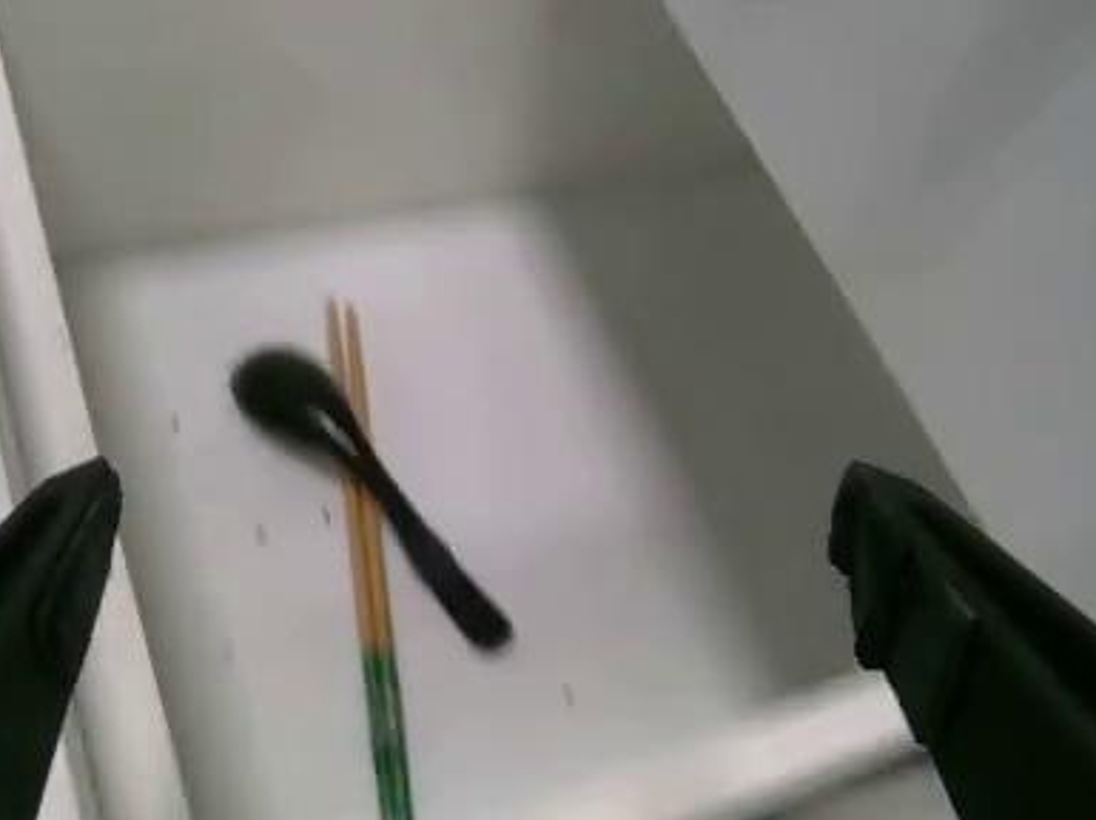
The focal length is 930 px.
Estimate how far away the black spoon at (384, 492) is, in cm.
39.1
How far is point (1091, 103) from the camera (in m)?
0.171
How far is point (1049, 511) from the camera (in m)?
0.199
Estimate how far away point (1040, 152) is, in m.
0.182
